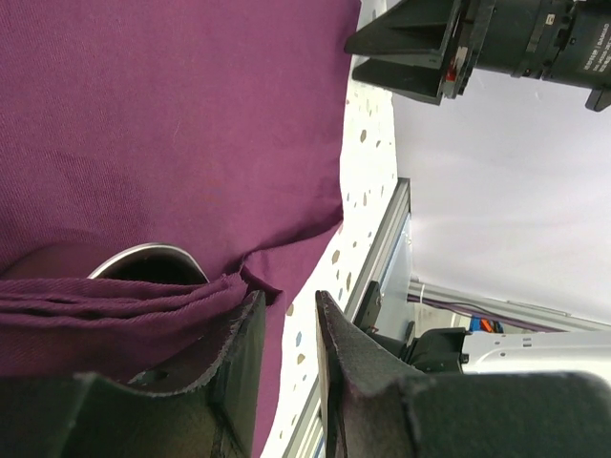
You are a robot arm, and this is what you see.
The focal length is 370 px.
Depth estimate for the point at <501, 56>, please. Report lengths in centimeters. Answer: approximately 28.4 cm
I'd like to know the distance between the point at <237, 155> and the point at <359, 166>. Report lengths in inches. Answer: approximately 8.8 in
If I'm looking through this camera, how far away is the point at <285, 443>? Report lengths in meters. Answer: approximately 0.365 m
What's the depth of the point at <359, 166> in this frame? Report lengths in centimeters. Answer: approximately 41.6 cm
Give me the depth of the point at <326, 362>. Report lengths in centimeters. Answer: approximately 9.2 cm
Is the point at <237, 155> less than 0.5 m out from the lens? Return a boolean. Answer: true
